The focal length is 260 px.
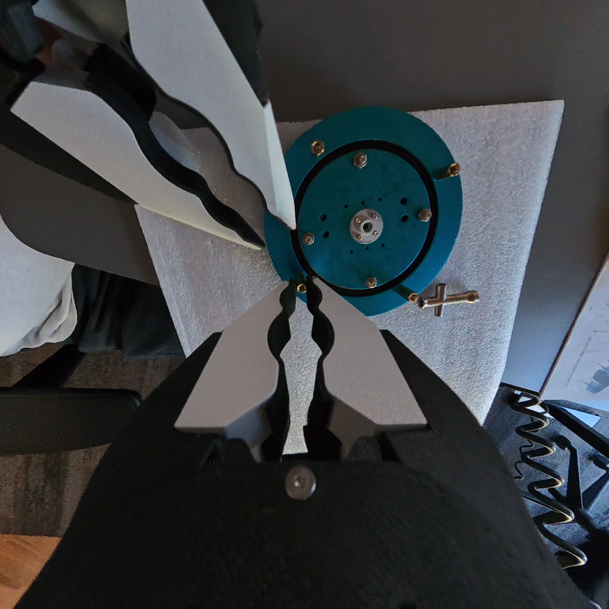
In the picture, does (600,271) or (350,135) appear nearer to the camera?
(350,135)

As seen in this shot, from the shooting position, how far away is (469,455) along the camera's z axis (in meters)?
0.06

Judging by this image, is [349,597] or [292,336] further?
[292,336]

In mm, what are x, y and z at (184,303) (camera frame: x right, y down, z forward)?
(-86, -1, 184)

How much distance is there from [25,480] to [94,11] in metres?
1.76

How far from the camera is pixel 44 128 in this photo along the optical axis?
83mm

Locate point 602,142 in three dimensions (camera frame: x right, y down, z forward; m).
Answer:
(0.214, -0.116, 0.183)

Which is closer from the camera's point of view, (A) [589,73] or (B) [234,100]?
(B) [234,100]

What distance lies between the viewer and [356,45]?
14.6cm

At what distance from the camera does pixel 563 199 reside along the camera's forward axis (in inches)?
7.69

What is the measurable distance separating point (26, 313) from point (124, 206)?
0.15 m

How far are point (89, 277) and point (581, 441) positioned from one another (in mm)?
2287

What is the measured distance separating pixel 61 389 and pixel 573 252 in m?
0.55

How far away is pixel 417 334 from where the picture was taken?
219 mm

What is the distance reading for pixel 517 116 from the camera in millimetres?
168

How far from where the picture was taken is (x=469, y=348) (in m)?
0.23

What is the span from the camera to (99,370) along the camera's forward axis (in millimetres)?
968
